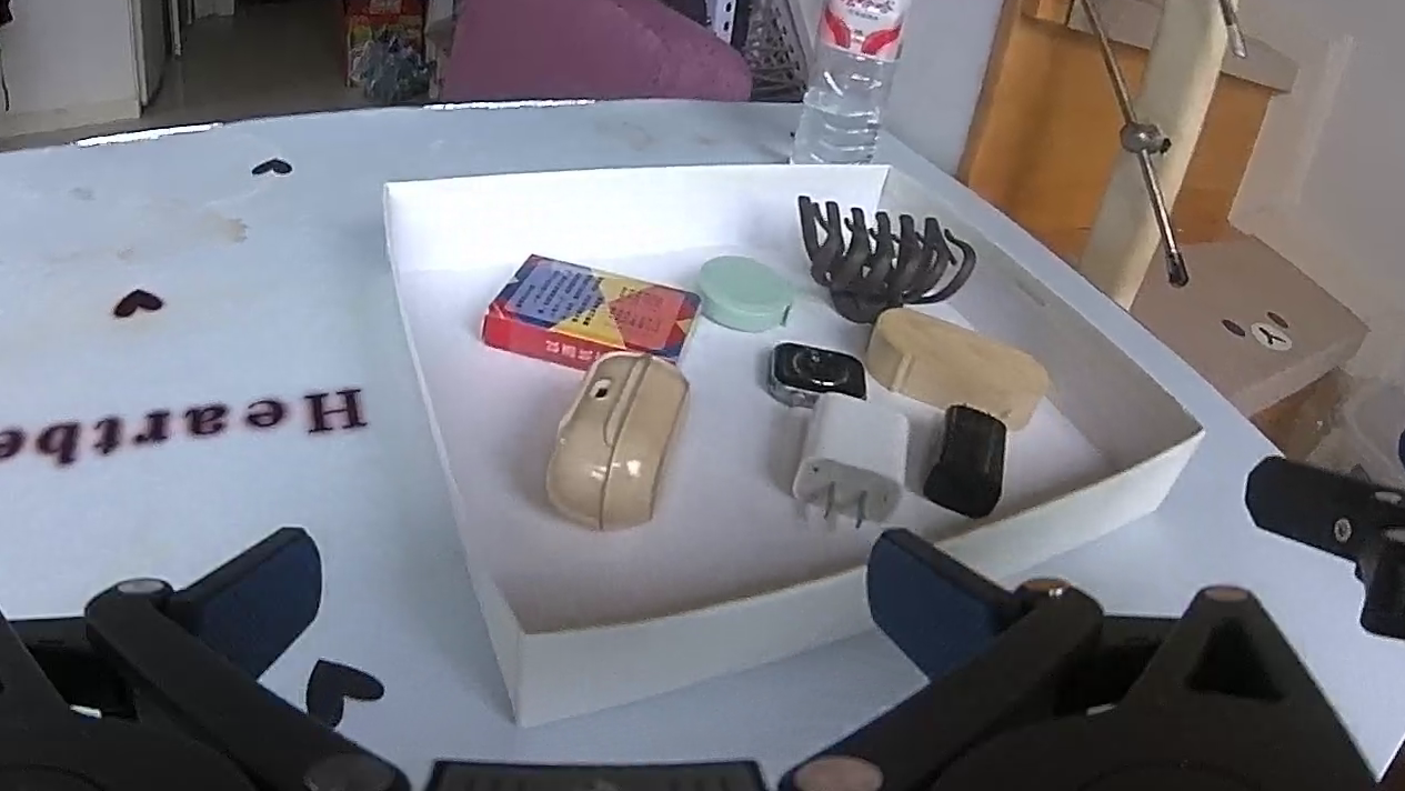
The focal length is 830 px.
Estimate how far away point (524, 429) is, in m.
0.335
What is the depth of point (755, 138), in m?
0.648
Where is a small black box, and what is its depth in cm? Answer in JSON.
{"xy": [969, 461], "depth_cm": 31.1}
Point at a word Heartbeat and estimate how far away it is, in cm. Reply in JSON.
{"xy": [136, 428], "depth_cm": 30.8}
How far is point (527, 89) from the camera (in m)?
1.119
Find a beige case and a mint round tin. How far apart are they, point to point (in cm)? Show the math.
Beige case: pixel (621, 456), depth ≈ 27.2 cm
Mint round tin: pixel (746, 291), depth ≈ 41.3 cm
Offset across the image ≈ 9.2 cm
Depth offset = 41.3 - 27.2 = 14.1 cm
Straight-line distance = sqrt(offset across the image^2 + depth offset^2) = sqrt(9.2^2 + 14.1^2) = 16.8 cm
